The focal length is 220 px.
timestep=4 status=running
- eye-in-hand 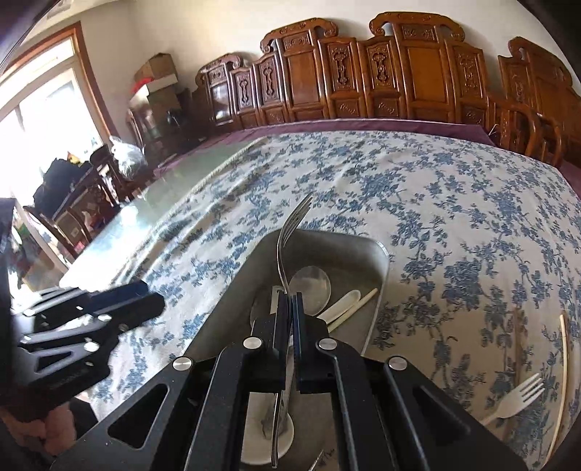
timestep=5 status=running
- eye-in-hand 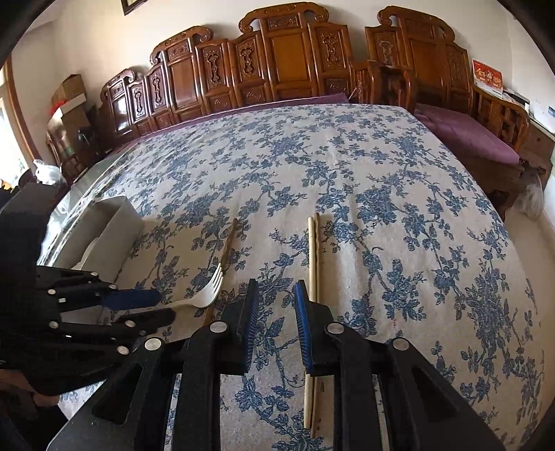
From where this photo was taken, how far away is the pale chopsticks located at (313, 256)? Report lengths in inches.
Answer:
Close to 7.5 in.
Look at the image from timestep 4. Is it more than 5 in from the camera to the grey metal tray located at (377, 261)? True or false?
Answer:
true
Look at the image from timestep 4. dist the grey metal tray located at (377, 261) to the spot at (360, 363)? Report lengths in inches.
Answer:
Straight line: 5.1 in.
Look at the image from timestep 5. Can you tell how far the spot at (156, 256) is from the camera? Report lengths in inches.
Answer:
Around 9.1 in.
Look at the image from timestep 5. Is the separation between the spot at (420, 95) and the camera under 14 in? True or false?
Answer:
false
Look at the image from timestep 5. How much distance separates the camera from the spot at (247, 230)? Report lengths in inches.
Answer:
9.3 in.
